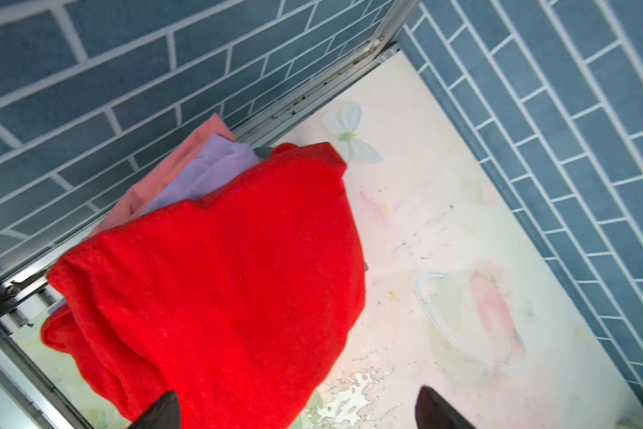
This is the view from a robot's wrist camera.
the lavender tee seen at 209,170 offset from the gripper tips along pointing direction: 18.1 cm
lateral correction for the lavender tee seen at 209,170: left
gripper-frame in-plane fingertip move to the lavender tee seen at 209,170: left: 8.4 cm, up: 2.4 cm
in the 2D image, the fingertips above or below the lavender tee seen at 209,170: below
